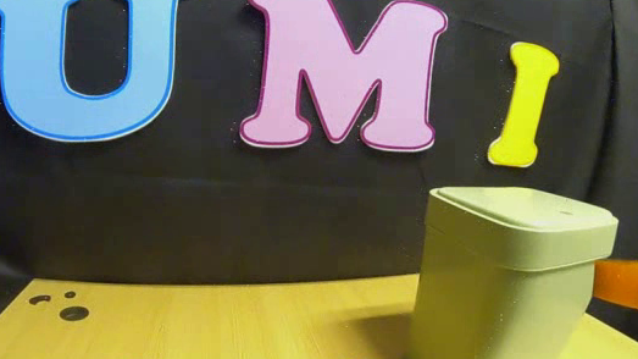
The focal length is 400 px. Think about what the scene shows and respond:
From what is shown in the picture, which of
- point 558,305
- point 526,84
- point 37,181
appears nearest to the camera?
point 558,305

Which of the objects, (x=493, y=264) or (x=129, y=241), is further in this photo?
(x=129, y=241)

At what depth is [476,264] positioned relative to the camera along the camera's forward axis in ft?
1.233

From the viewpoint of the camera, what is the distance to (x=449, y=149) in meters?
0.725

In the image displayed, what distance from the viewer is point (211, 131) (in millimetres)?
600

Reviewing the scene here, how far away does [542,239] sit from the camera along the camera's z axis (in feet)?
1.034

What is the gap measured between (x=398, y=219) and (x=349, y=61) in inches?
13.54

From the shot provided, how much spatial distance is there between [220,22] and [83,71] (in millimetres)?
232

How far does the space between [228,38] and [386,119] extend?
30.3cm

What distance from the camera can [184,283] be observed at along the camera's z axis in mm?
703

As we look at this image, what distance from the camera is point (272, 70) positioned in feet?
1.955

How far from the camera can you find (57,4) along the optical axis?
457mm

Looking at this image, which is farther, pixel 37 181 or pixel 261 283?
pixel 261 283

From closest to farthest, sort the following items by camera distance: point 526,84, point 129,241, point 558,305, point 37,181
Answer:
point 558,305 → point 37,181 → point 129,241 → point 526,84

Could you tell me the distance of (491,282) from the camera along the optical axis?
35.2 centimetres

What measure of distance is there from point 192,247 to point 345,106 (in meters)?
0.389

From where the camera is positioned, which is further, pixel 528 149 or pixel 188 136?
pixel 528 149

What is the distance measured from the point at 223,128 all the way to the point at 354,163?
23.4 centimetres

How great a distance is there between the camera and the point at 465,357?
0.379 metres

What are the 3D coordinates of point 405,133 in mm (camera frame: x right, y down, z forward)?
(157, -93, 684)

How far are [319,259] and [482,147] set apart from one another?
416mm

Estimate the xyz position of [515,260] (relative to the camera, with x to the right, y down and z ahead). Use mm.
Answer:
(187, 81, 327)

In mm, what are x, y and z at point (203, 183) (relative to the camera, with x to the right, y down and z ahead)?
(-191, 7, 626)
